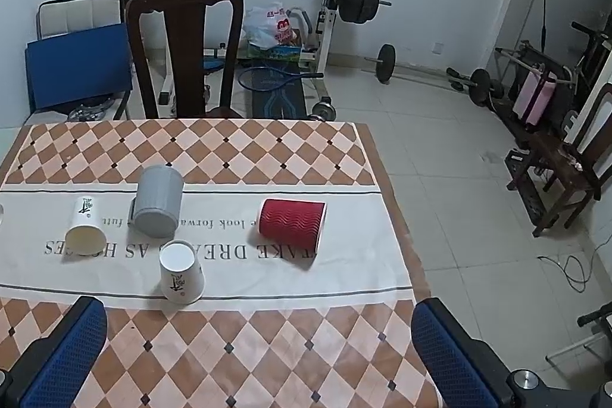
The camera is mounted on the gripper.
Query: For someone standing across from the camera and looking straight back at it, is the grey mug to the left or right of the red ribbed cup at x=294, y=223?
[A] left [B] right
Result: [B] right
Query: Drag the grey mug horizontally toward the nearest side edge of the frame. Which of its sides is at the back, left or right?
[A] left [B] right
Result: [B] right
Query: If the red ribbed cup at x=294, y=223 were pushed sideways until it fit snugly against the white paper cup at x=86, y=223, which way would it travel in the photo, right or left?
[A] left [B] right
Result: [A] left
